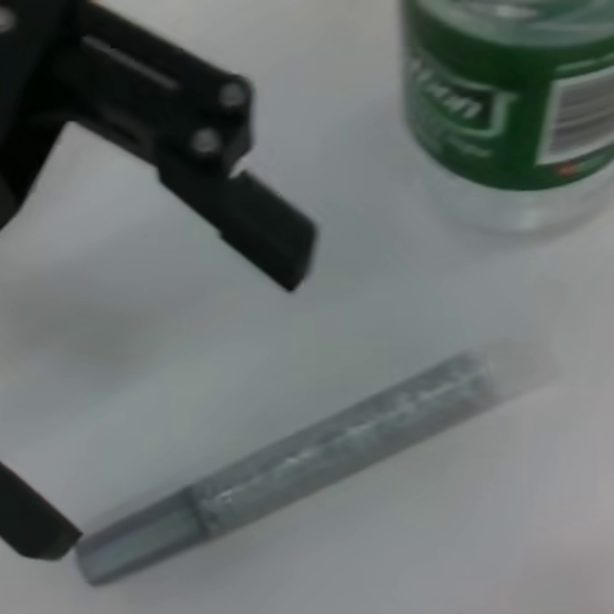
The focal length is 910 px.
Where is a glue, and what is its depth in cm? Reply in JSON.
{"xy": [307, 462], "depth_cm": 22.7}
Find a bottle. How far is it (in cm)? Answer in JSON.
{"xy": [534, 106], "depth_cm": 19.1}
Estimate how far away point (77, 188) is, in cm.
28.1
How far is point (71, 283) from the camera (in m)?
0.269
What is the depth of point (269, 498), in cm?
22.9
